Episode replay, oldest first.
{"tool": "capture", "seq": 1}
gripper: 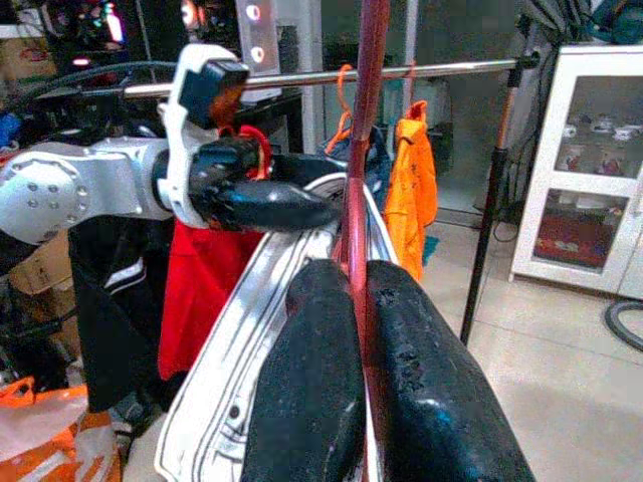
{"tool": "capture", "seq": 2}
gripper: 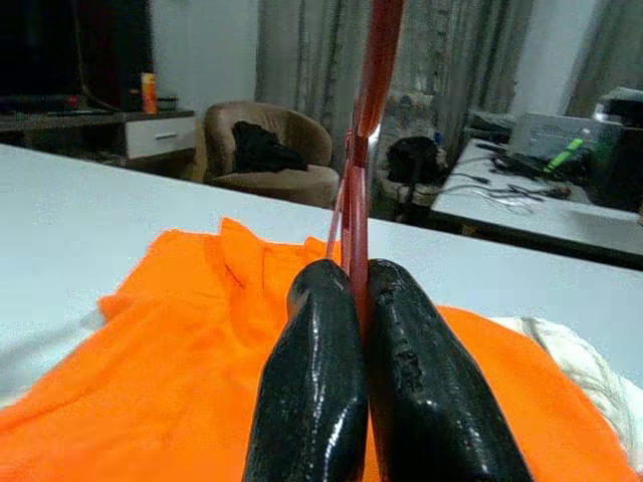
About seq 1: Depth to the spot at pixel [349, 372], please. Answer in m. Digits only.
0.061
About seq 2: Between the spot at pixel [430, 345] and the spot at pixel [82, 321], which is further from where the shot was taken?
spot at pixel [82, 321]
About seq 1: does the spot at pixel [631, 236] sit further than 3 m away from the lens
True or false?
False.
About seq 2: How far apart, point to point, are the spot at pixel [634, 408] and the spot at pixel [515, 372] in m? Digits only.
0.076
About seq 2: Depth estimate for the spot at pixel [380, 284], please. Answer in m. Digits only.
0.080
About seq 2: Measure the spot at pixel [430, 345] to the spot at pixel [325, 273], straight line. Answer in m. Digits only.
0.025
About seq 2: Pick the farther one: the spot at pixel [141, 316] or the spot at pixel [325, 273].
spot at pixel [141, 316]
